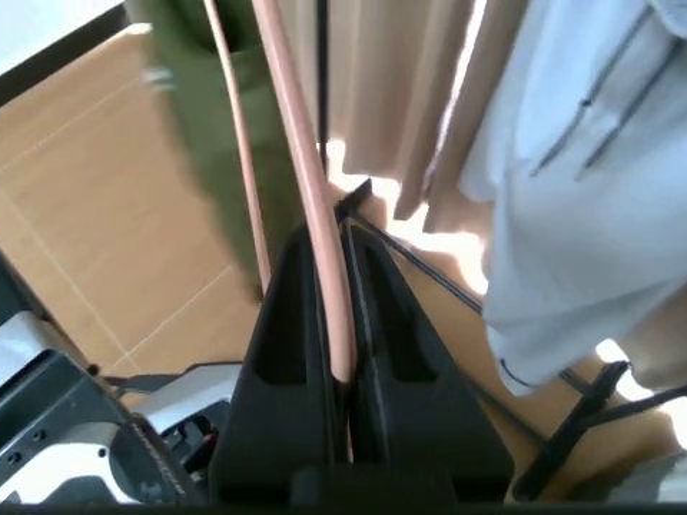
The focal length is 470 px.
At what distance from the camera does pixel column 647, row 447 appear?
approximately 42.7in
Relative to the camera, is pixel column 27, row 404 nearer than pixel column 405, row 155? Reply YES or NO.
YES
In this picture, how far from the camera is pixel column 450, row 133?
approximately 39.3in
Please report the distance between the lens and pixel column 2, row 136.
approximately 61.0in
Pixel column 195, row 329 from pixel column 654, row 47, distance?
approximately 44.2in
please estimate depth for pixel column 654, row 47
approximately 16.6in
Say the depth of pixel column 195, row 329.
approximately 49.0in
